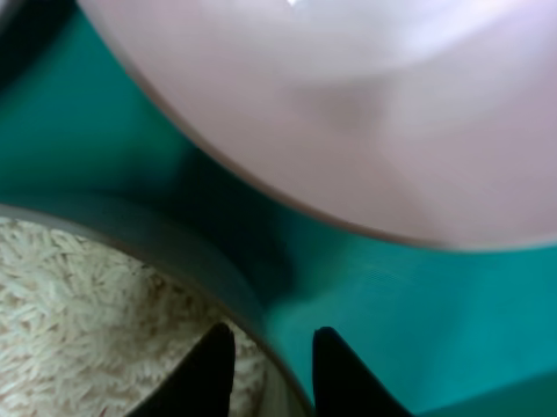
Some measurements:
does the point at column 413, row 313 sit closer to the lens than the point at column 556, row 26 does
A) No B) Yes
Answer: A) No
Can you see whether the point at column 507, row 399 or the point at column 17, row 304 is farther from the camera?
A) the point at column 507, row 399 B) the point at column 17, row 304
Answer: A) the point at column 507, row 399
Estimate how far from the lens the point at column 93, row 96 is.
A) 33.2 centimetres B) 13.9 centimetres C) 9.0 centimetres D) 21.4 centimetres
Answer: C) 9.0 centimetres
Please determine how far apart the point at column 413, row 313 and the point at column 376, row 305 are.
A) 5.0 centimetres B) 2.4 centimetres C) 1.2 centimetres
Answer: C) 1.2 centimetres
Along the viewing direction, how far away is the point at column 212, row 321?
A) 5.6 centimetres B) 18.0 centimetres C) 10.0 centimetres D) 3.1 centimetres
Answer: C) 10.0 centimetres
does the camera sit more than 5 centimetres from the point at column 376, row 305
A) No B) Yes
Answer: B) Yes
